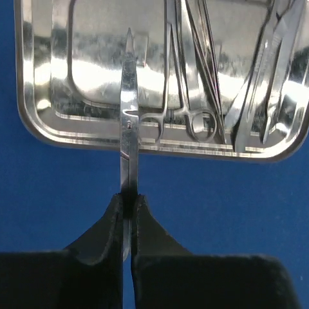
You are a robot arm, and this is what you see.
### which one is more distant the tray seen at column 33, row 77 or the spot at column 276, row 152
Of the two, the tray seen at column 33, row 77 and the spot at column 276, row 152, the farther is the spot at column 276, row 152.

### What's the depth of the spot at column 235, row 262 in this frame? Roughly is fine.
The depth of the spot at column 235, row 262 is 3 centimeters.

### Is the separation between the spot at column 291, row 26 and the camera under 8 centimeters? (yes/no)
No.

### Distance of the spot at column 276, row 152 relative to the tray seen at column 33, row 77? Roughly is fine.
The direct distance between the tray seen at column 33, row 77 and the spot at column 276, row 152 works out to 22 centimeters.

